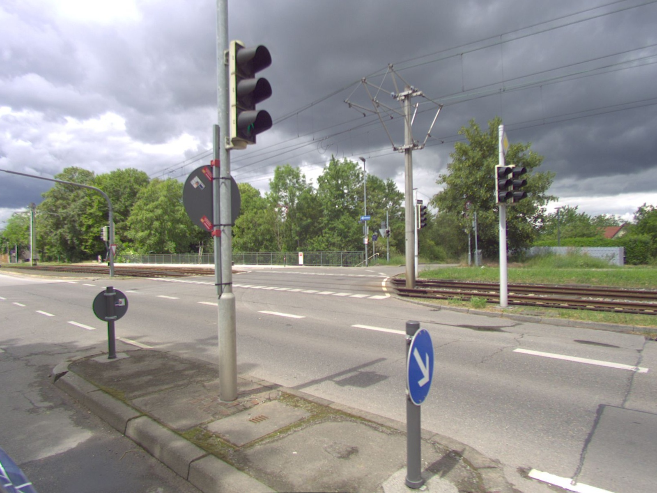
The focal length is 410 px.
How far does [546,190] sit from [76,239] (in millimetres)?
73752

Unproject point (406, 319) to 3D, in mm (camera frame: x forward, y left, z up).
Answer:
(9464, -1788, -1621)

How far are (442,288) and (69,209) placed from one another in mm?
78610

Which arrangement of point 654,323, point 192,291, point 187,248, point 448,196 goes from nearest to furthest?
1. point 654,323
2. point 192,291
3. point 448,196
4. point 187,248

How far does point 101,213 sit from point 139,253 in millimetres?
18743

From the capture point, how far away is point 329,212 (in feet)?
125

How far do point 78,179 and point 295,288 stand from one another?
2992 inches

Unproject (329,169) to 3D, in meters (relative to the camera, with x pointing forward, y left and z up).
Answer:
(45.25, -0.08, 8.20)

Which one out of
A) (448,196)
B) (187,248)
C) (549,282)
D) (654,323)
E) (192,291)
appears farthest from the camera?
(187,248)

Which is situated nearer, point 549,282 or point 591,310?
point 591,310

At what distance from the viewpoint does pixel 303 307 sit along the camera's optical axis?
38.5ft

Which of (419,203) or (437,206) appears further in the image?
(419,203)

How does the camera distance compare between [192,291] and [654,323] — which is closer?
[654,323]

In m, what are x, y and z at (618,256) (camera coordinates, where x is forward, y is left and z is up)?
(28.62, -19.77, -0.69)

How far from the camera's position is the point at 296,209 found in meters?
42.3

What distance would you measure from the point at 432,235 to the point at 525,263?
3525cm

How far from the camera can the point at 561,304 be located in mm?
11420

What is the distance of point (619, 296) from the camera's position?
41.0ft

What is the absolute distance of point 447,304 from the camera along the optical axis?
435 inches

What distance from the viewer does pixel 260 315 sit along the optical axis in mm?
10594

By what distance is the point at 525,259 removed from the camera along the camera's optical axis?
26.2 meters

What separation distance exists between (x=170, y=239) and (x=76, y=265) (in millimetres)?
28691

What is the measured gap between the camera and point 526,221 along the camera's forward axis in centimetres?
2792
